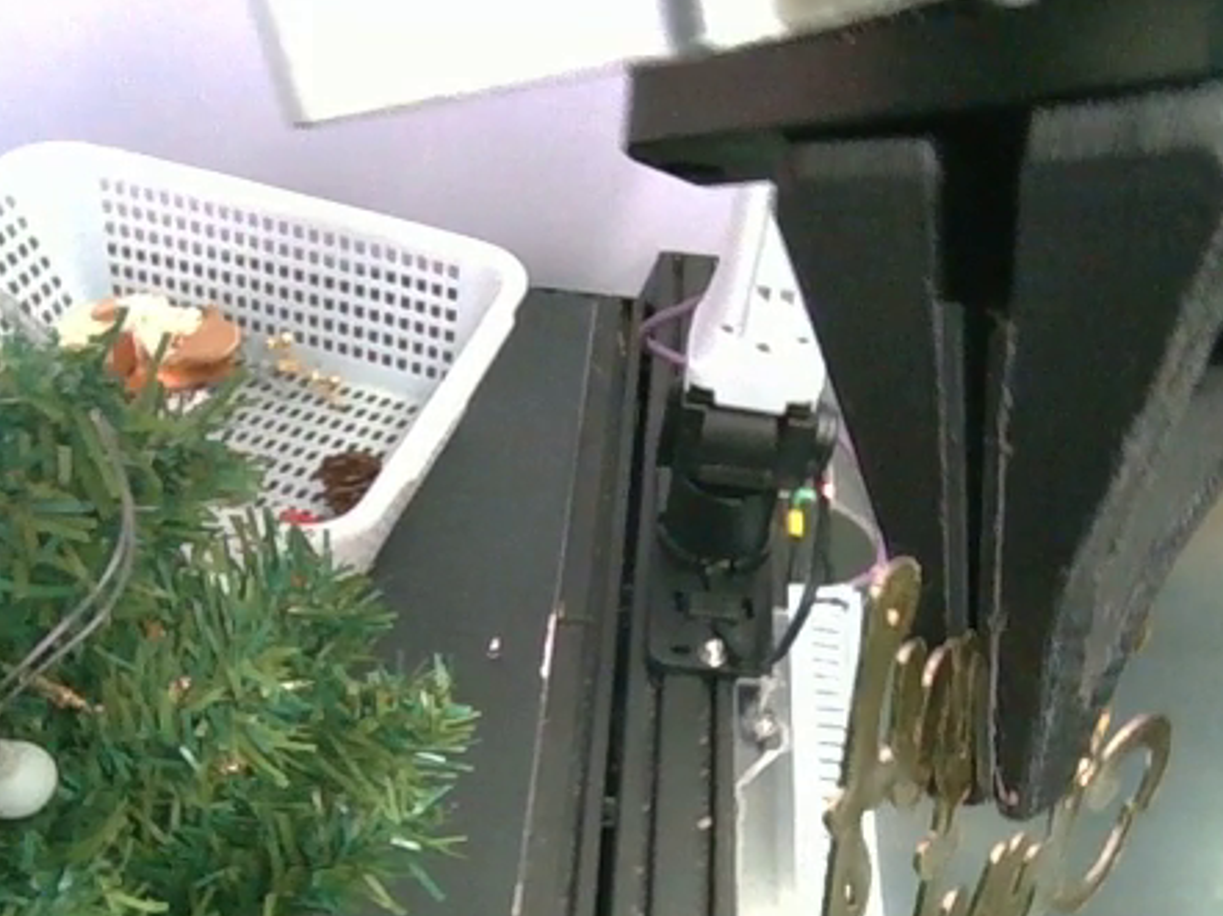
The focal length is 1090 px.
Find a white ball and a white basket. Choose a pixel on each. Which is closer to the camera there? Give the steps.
White ball: at (17, 776), depth ~ 21.2 cm
White basket: at (397, 305), depth ~ 68.6 cm
Compare the depths: 21.2 < 68.6
Closer: white ball
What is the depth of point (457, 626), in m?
0.603
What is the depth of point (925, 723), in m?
0.115
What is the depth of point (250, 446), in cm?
66.5
